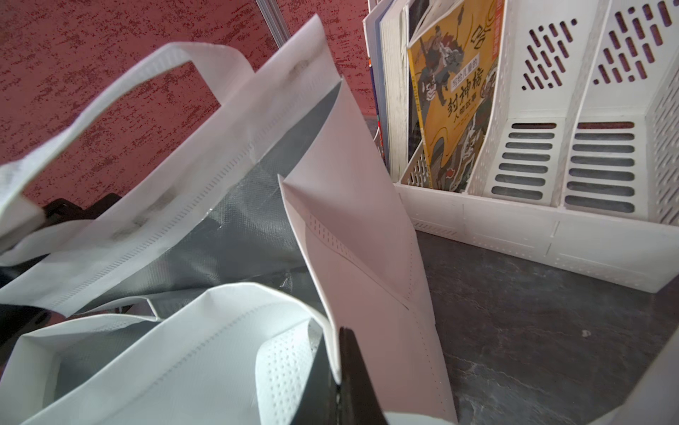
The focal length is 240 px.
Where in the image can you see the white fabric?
(348,235)

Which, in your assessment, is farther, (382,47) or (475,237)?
(475,237)

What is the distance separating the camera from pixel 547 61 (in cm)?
34.3

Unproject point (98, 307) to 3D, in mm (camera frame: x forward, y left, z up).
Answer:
(152, 151, -59)

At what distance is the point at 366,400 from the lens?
0.061 meters

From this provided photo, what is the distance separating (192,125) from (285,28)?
1.119 feet

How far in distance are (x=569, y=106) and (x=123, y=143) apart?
80.4 cm

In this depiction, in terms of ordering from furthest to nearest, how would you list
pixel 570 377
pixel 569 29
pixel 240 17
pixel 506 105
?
pixel 240 17, pixel 506 105, pixel 569 29, pixel 570 377

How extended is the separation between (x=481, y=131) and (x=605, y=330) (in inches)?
9.80

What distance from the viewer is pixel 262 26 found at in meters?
0.618

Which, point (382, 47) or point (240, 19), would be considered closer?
point (382, 47)

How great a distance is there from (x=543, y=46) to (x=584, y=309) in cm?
32.1

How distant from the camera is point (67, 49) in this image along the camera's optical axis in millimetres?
410

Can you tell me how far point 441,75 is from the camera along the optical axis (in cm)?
24.3

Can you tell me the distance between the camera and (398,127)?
0.346 meters

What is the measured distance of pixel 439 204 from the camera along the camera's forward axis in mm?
295

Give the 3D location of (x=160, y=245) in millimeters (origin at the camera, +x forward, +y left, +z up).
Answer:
(130, 96, -19)

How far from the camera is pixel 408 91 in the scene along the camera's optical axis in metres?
0.298
